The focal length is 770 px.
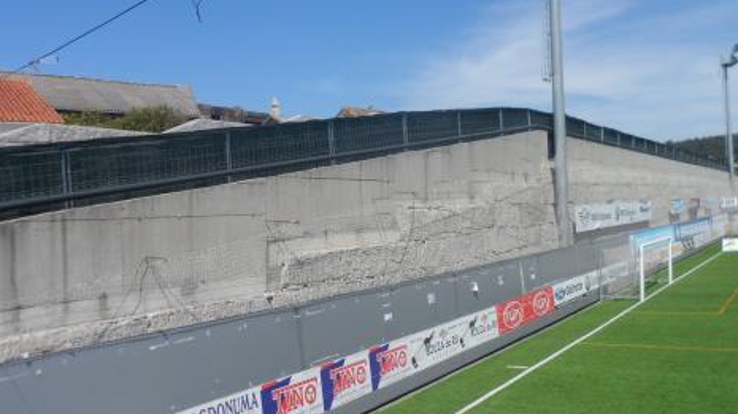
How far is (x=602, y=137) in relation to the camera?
35476 mm

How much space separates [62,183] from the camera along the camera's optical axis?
10.9m

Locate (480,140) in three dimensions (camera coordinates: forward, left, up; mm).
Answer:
(22764, -3302, 1982)

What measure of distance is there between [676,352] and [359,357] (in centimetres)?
762

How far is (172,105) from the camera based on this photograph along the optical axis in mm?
47922

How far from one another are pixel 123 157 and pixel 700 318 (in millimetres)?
15551

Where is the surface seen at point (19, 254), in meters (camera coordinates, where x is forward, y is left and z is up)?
(10.06, 4.56, -0.62)

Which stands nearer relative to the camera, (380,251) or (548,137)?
(380,251)

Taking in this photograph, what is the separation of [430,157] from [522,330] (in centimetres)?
498

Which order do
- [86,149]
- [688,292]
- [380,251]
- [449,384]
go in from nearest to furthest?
1. [86,149]
2. [449,384]
3. [380,251]
4. [688,292]

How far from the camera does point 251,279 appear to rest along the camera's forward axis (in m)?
13.8

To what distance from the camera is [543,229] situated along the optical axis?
1065 inches

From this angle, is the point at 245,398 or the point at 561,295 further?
the point at 561,295

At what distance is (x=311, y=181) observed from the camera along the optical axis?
15.5 m

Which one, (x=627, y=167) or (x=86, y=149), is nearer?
(x=86, y=149)

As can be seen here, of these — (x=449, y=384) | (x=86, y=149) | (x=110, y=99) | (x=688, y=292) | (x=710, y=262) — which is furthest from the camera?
(x=110, y=99)

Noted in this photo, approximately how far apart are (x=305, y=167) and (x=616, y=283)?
1419 cm

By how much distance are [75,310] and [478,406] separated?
6.21 meters

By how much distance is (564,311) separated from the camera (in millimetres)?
21032

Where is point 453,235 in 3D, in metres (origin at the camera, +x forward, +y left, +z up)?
(20.64, -2.26, -0.76)

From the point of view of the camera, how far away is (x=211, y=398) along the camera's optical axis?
937 centimetres

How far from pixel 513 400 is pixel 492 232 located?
430 inches

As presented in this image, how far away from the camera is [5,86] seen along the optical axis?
26504 millimetres
